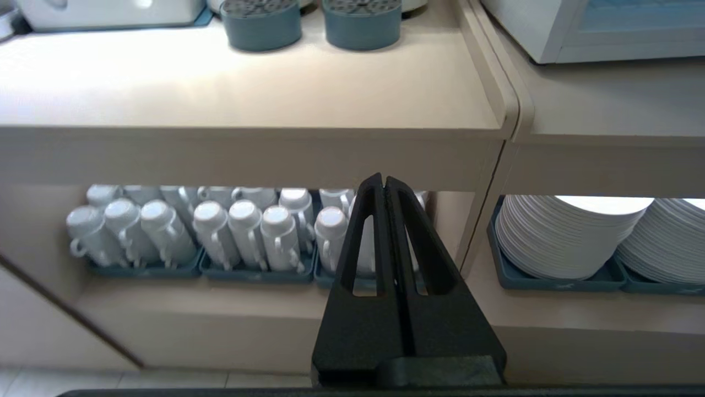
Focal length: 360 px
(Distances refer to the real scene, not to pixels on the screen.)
> Compute the norm of the vector from the point at x=685, y=360 to the point at x=539, y=178.
77.5 cm
> How far from the camera would you say the point at x=500, y=27 is?
55.7 cm
> please estimate depth for the point at x=384, y=155
42.4 cm
> What is the direct line distance between the point at x=122, y=178 and the point at x=193, y=348?
65.3 cm
> Roughly how far is the point at x=583, y=315 from the point at x=500, y=27 in the actual scene?
62.0 cm
